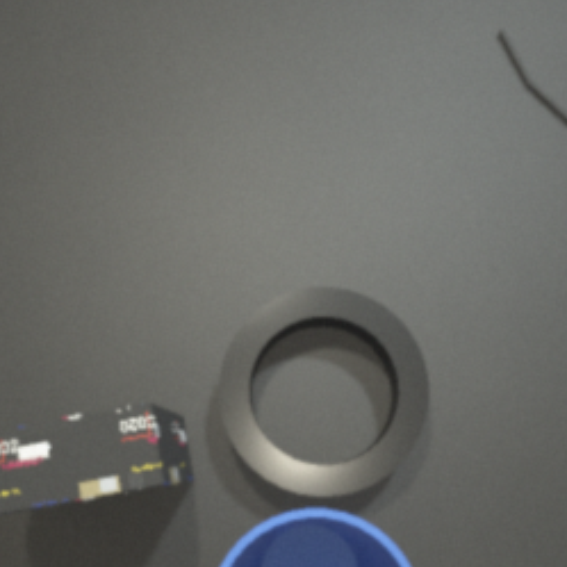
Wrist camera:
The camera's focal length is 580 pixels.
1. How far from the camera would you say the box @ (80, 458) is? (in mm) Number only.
229
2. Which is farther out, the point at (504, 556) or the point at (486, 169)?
point at (486, 169)
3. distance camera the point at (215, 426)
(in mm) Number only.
303
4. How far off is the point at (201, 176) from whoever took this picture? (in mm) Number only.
348
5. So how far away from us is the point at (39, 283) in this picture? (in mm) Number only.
330
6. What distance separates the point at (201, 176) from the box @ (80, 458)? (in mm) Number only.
179
